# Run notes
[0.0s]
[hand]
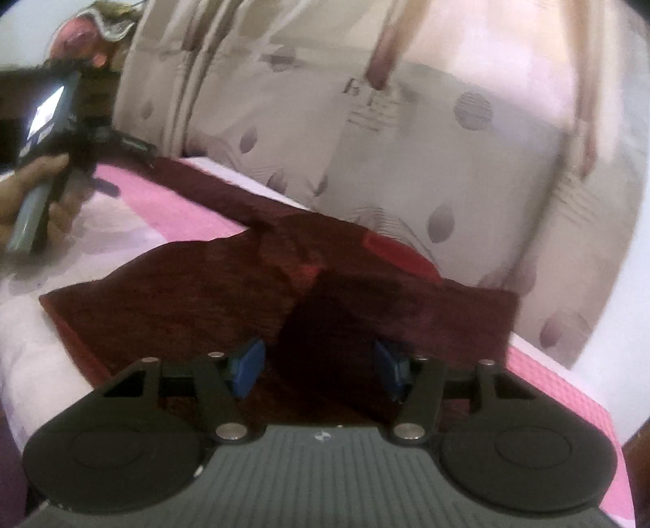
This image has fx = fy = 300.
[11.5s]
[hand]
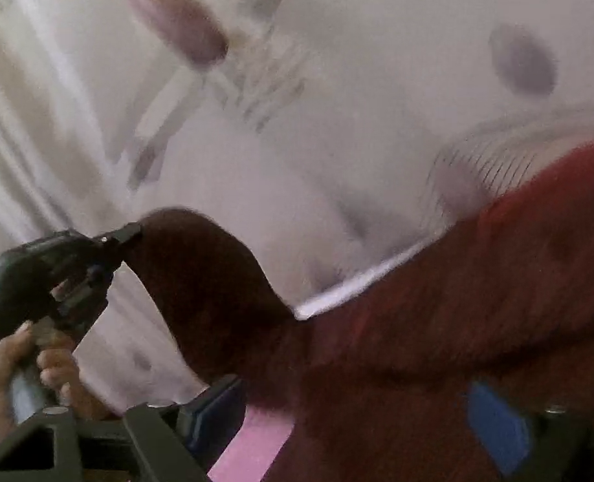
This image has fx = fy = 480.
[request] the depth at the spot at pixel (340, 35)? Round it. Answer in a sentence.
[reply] From where the picture was taken, the spot at pixel (340, 35) is about 45 cm away.
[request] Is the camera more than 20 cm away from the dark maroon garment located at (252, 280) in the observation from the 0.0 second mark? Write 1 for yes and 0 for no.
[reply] 1
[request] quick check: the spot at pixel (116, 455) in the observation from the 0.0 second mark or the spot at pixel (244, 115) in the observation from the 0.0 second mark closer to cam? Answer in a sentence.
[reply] Of the spot at pixel (116, 455) in the observation from the 0.0 second mark and the spot at pixel (244, 115) in the observation from the 0.0 second mark, the shallower in depth is the spot at pixel (116, 455) in the observation from the 0.0 second mark.
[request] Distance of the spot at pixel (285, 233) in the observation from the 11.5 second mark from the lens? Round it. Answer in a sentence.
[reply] Seen from the camera, the spot at pixel (285, 233) in the observation from the 11.5 second mark lies at a depth of 64 cm.
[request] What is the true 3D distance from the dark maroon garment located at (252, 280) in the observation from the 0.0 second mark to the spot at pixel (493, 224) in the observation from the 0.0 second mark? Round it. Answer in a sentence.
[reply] A string stretched from the dark maroon garment located at (252, 280) in the observation from the 0.0 second mark to the spot at pixel (493, 224) in the observation from the 0.0 second mark would measure 44 cm.
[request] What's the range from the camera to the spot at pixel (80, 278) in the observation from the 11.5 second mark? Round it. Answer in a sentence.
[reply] In camera coordinates, the spot at pixel (80, 278) in the observation from the 11.5 second mark has a depth of 34 cm.
